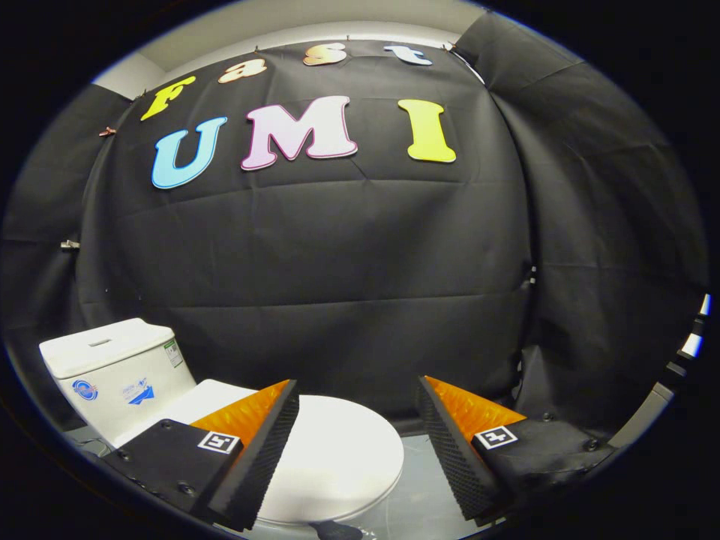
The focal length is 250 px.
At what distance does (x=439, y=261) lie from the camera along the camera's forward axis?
66.1 centimetres

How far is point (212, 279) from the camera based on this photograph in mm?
623

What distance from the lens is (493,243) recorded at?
666mm

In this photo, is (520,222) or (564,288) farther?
(520,222)

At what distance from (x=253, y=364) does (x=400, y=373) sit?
445 millimetres

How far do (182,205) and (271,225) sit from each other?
1.094 feet

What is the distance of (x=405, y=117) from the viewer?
2.071 feet

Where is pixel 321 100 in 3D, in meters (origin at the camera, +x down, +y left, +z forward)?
(-0.640, 0.123, 0.615)

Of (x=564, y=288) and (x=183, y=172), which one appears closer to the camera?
(x=564, y=288)

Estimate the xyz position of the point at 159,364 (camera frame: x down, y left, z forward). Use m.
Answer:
(0.216, 0.413, 0.341)

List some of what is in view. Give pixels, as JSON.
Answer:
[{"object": "tank", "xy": [111, 367]}, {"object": "toilet lid", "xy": [336, 457]}]

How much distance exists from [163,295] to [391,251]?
29.00 inches

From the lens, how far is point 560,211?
52.8cm

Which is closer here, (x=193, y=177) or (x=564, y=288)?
(x=564, y=288)

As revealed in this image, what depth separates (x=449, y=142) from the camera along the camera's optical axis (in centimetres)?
64.2

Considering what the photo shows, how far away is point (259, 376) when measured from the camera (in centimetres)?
64.2

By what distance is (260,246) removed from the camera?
632 mm

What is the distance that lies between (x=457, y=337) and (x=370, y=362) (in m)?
0.278
